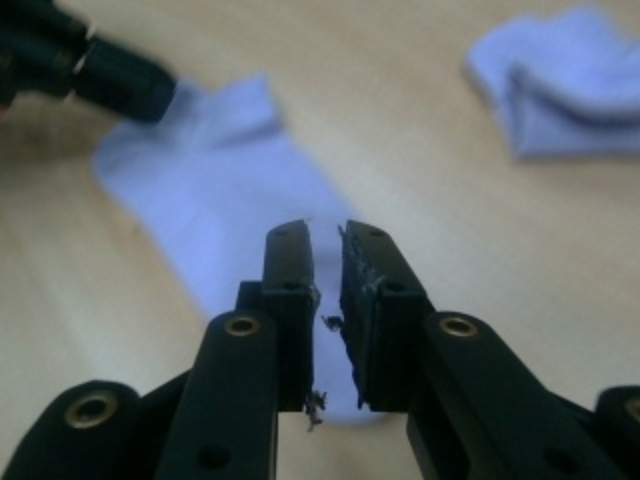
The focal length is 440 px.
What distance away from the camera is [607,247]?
16.6 cm

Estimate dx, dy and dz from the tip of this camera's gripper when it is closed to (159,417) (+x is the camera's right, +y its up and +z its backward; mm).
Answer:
(-20, -17, 57)

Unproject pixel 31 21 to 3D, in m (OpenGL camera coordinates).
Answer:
(-0.128, 0.097, -0.180)

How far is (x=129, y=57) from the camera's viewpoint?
7.68 inches

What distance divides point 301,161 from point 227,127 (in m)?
0.042

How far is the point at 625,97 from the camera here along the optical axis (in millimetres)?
196

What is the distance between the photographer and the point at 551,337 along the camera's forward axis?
0.498 ft

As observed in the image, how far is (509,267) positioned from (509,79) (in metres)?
0.097

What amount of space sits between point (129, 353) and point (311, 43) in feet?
0.590

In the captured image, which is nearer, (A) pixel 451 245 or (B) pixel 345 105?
(A) pixel 451 245

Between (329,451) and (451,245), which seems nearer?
(329,451)

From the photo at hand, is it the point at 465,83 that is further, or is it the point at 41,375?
the point at 465,83

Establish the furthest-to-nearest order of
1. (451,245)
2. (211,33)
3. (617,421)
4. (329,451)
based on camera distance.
(211,33) → (451,245) → (329,451) → (617,421)

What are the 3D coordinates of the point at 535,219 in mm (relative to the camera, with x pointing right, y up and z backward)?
(81, 8, -173)

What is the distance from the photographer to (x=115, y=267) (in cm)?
18.0

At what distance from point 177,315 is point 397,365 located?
0.378 ft

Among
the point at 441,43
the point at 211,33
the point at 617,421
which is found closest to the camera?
the point at 617,421

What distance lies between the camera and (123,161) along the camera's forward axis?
20.9cm

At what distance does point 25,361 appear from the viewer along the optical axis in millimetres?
162

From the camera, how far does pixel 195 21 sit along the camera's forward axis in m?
0.255

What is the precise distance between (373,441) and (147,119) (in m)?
0.173

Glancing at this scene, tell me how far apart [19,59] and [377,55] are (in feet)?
0.544

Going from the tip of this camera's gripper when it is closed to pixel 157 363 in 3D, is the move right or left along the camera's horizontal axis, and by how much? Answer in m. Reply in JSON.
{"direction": "left", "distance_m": 0.060}

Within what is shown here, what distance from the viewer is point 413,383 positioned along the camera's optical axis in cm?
7.8

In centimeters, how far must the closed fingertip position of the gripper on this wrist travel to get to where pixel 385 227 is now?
7.0

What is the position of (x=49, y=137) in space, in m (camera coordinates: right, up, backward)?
(-0.146, 0.056, -0.221)

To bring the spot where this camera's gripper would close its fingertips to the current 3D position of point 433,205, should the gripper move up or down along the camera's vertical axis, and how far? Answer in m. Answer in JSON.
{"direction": "up", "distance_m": 0.021}
